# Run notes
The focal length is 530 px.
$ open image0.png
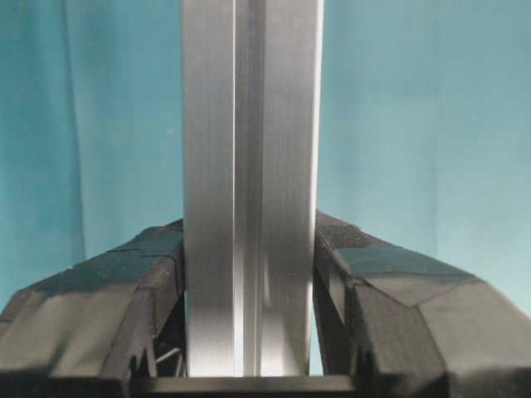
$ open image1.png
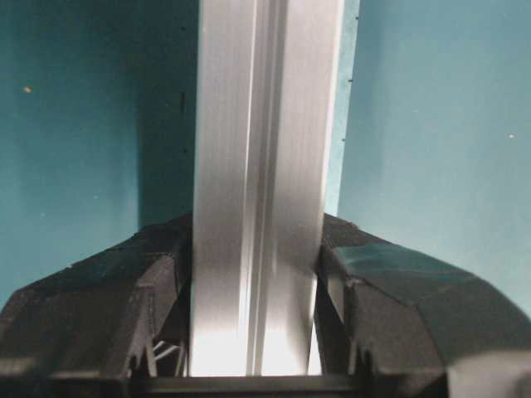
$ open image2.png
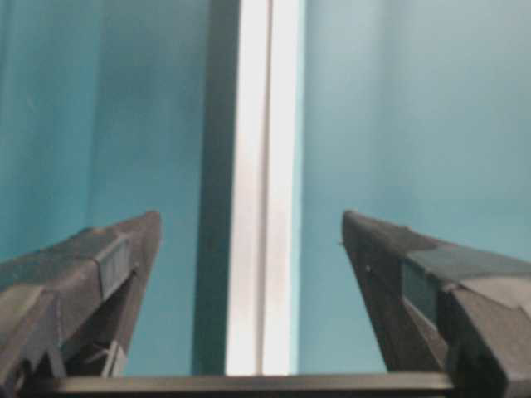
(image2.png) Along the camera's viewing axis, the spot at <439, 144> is 13.3 inches out.
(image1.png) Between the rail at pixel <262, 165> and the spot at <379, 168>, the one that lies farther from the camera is the spot at <379, 168>.
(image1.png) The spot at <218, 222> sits 4.6 inches from the camera.
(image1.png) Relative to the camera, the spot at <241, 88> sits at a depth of 4.4 inches.
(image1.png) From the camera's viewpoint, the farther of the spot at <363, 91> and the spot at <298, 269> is the spot at <363, 91>.
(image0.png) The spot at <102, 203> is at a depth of 16.5 inches.
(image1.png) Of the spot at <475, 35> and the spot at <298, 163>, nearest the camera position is the spot at <298, 163>.
